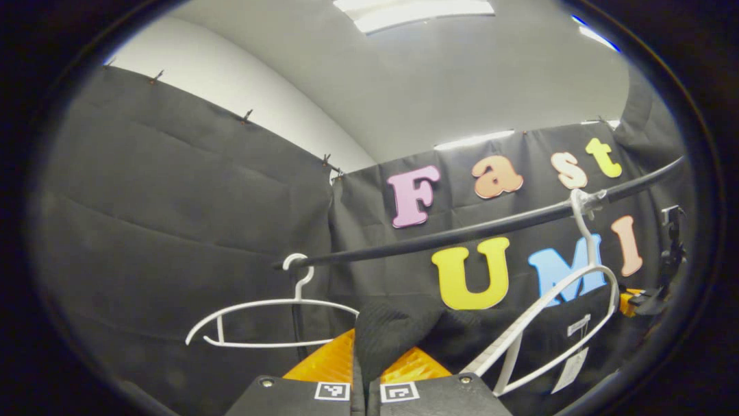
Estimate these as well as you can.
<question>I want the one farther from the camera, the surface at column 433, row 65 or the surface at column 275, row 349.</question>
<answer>the surface at column 433, row 65</answer>
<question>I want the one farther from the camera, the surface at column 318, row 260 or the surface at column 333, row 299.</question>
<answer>the surface at column 333, row 299</answer>
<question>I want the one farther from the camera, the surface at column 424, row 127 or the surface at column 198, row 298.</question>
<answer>the surface at column 424, row 127</answer>
